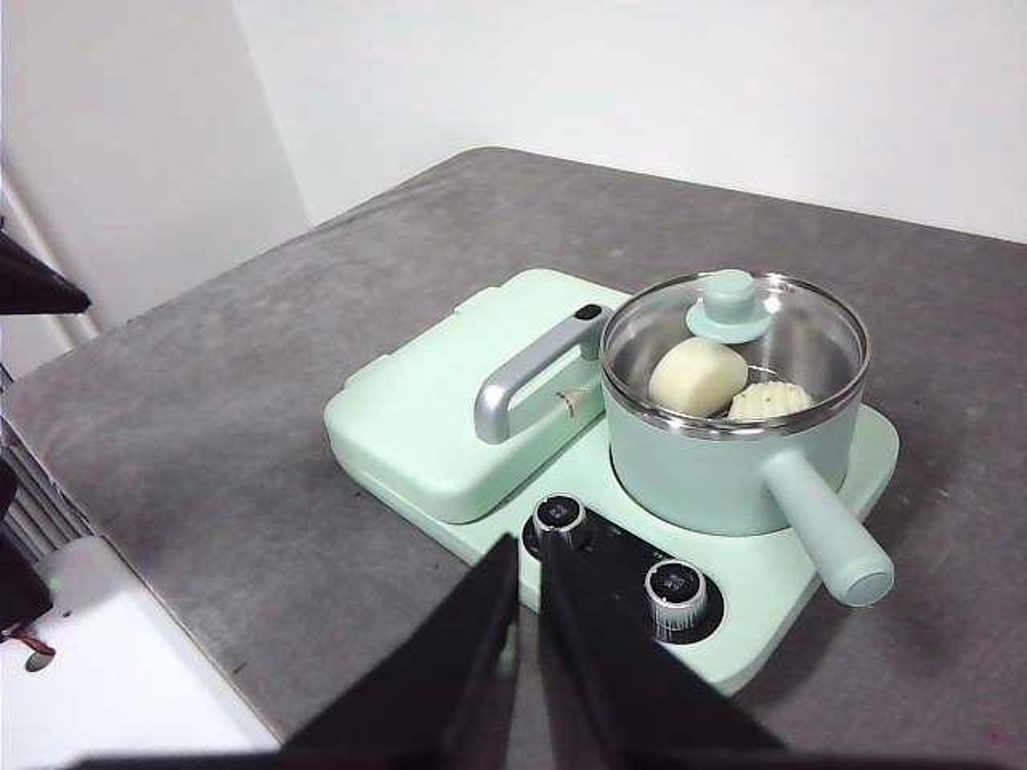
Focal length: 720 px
- Measure the width of the long handle located at x=854, y=565 from the image. I need it in inches. Round it.
- Approx. 1 inch
- Can you estimate how long the long handle located at x=854, y=565 is? I need it in inches. Round it.
- Approx. 3 inches
